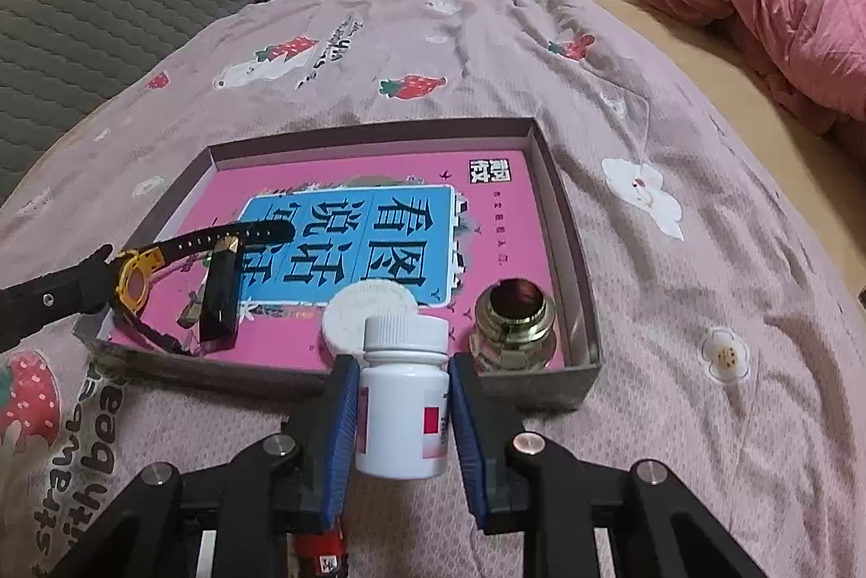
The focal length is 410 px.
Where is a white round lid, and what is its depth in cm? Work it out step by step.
Pixel: (362, 299)
Edge pixels: (325, 344), (400, 284)
Size in pixels = sqrt((400 - 325)**2 + (344 - 284)**2) = 96 px
Actual size ~ 4.9 cm
Depth = focal length * actual size / size in pixels = 410 * 4.9 / 96 = 20.9 cm
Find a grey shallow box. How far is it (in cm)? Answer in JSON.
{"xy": [563, 389], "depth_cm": 16.0}
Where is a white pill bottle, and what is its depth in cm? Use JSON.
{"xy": [403, 428], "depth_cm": 10.3}
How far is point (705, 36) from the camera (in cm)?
55.3
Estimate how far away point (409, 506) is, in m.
0.15
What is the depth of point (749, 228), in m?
0.22
